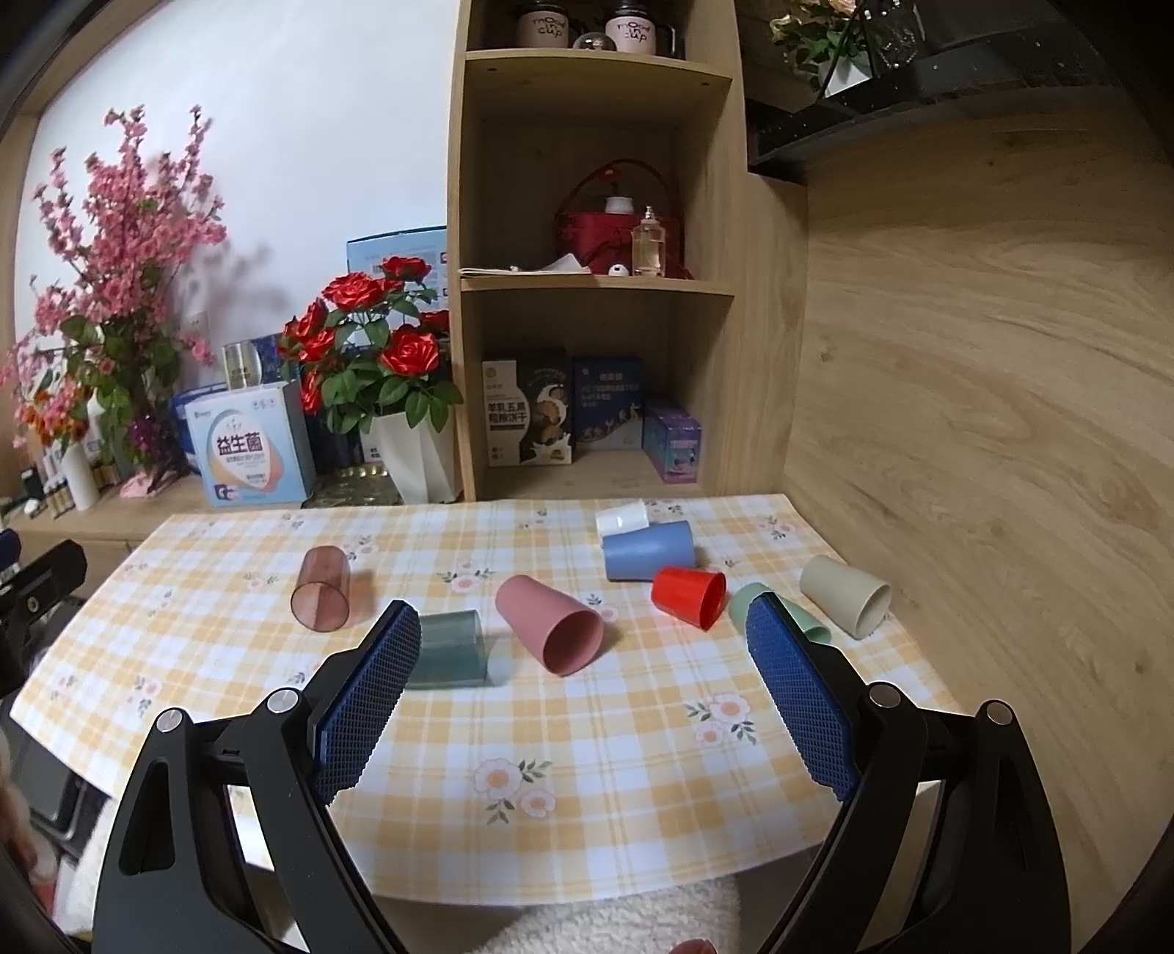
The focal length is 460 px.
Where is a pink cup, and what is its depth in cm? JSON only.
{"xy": [552, 624], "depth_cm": 38.1}
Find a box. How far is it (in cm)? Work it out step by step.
Pixel: (527, 389)
Endpoints: (526, 355), (531, 465)
Apparent size = sqrt((531 - 526)^2 + (465 - 355)^2) = 110 px
Actual size ≈ 22.3 cm
Depth = focal length * actual size / apparent size = 460 * 22.3 / 110 = 93.3 cm
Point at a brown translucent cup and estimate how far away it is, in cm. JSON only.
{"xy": [320, 601], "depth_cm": 42.6}
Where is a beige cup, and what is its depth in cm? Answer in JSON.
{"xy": [850, 594], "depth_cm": 42.3}
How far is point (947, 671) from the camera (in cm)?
34.7
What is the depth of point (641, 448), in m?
1.017
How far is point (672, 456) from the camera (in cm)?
83.3
